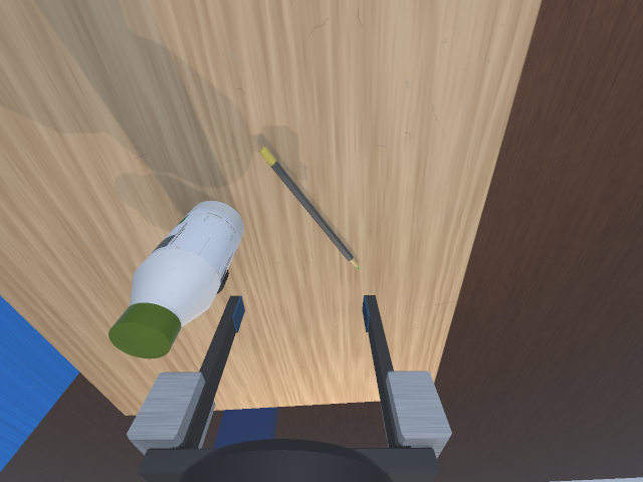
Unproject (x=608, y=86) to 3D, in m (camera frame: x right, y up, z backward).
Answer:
(1.042, 0.560, -0.941)

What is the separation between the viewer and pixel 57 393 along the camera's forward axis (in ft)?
1.562

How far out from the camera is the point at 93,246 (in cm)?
24.9

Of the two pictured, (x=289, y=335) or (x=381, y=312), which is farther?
(x=289, y=335)

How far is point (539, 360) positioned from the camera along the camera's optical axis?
1866mm

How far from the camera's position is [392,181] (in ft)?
0.717

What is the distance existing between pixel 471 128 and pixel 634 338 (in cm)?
262.8

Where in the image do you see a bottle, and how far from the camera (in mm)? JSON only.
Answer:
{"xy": [178, 280], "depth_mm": 150}

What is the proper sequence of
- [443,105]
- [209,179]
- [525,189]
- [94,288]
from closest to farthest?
1. [443,105]
2. [209,179]
3. [94,288]
4. [525,189]

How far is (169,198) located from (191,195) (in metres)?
0.020

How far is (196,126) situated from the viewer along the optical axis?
0.634 ft

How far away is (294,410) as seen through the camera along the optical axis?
2.204 metres

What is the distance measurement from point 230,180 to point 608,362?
2886 millimetres

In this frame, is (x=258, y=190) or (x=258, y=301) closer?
(x=258, y=190)

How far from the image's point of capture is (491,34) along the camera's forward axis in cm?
16.7

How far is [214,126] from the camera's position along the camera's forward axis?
0.634ft

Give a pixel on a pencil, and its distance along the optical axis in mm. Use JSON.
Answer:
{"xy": [305, 203], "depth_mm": 221}

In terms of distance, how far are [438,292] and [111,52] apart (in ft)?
1.130

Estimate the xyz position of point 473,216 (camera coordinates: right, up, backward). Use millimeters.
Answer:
(140, 23, -238)
